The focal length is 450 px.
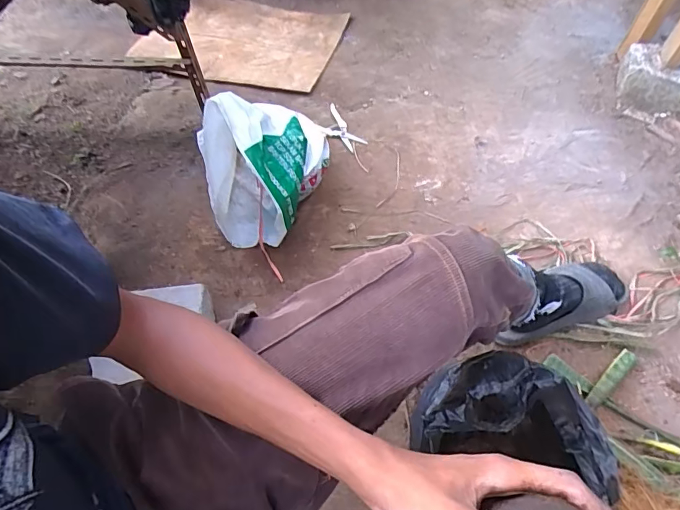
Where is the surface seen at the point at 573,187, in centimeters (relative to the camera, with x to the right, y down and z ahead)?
(54.0, -15.6, 103.0)

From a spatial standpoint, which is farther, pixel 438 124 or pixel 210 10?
pixel 210 10

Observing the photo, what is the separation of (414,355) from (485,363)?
0.253m

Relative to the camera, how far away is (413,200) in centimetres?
102.4

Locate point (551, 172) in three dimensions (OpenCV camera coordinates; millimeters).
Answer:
(501, -196, 1057)

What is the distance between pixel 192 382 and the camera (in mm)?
379

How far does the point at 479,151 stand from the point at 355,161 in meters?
0.306

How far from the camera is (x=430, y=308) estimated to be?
38.0 centimetres

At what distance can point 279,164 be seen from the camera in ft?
2.749

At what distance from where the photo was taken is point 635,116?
1.144m

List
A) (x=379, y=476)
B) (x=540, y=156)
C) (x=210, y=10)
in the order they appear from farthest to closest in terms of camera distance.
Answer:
(x=210, y=10), (x=540, y=156), (x=379, y=476)

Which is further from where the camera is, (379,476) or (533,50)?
(533,50)

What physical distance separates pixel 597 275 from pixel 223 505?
736 mm

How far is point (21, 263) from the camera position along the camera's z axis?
29.1 cm

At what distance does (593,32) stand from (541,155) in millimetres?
595

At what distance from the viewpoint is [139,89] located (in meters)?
1.280

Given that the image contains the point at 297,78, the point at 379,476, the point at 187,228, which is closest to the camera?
the point at 379,476

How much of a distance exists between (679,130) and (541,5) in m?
0.640

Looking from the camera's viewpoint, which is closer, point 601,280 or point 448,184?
point 601,280

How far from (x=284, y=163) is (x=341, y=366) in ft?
1.757

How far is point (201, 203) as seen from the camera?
100.5 centimetres

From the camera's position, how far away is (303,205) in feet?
3.308

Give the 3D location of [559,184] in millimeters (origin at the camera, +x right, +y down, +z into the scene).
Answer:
(507, -163, 1033)
